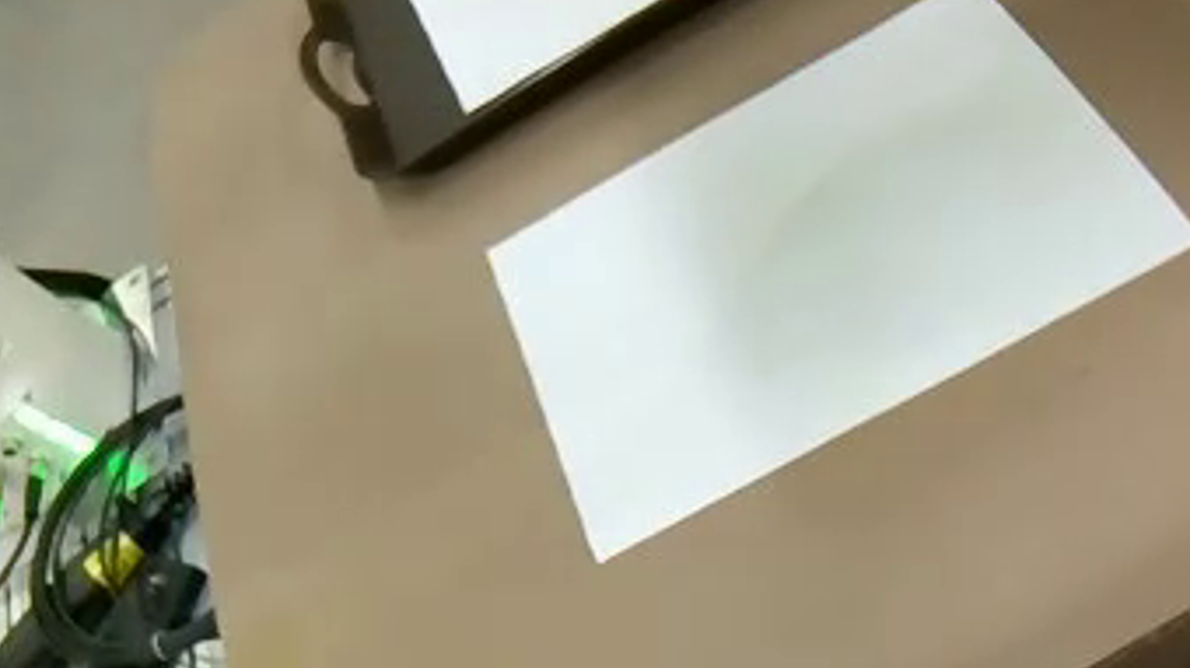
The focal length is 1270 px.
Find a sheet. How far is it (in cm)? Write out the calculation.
Position in the image: (897, 215)
Edges: (541, 403), (1088, 106)
Size in the image = √((1088 - 541)² + (403 - 106)²) = 622 px
True size ≈ 29.7 cm
Distance from the camera = focal length · true size / size in the image = 1270 · 29.7 / 622 = 60.6 cm
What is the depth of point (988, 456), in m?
0.490
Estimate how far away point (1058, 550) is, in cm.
46.1
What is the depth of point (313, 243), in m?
0.732
